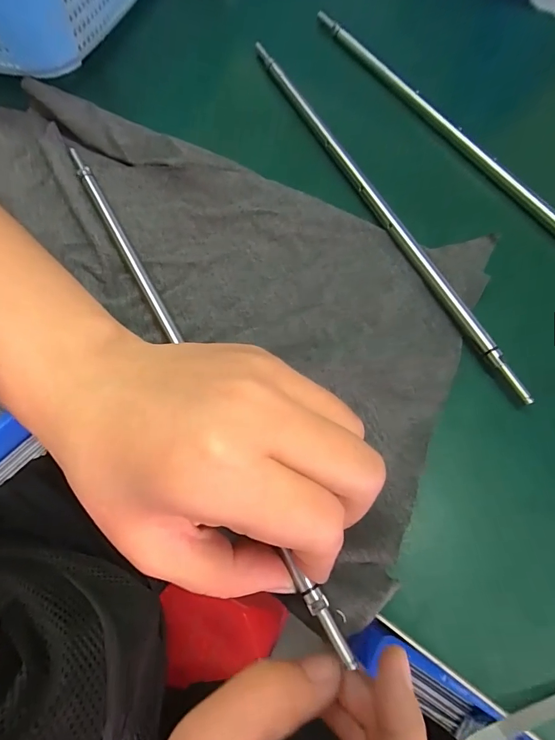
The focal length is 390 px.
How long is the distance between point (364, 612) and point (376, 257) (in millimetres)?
157

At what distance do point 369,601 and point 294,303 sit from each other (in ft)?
0.419

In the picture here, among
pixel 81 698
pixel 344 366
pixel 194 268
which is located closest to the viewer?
pixel 344 366

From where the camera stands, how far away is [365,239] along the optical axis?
0.672 ft

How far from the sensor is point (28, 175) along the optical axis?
0.223 meters

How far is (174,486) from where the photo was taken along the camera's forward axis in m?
0.101

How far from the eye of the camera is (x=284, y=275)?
0.644ft

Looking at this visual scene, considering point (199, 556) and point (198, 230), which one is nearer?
point (199, 556)

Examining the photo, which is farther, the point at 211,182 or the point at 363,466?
the point at 211,182

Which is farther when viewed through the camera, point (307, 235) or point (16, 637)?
point (16, 637)

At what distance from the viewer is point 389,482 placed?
16.1 cm

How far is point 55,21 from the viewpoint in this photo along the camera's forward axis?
226 millimetres

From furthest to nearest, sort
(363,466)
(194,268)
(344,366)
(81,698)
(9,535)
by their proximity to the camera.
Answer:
(9,535) → (81,698) → (194,268) → (344,366) → (363,466)

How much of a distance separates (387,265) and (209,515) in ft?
0.501

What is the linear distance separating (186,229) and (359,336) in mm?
107

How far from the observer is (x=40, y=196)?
8.53 inches

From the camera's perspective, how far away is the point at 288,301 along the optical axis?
0.191 meters

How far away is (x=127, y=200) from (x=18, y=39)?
0.121 meters

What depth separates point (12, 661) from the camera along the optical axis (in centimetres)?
23.3

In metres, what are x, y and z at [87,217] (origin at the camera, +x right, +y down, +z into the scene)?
(-0.097, -0.077, 0.199)

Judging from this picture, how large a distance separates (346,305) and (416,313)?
0.034 meters

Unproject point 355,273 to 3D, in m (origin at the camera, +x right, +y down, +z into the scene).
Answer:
(0.039, -0.048, 0.195)

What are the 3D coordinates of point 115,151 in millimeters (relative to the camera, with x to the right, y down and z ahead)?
(-93, -125, 225)
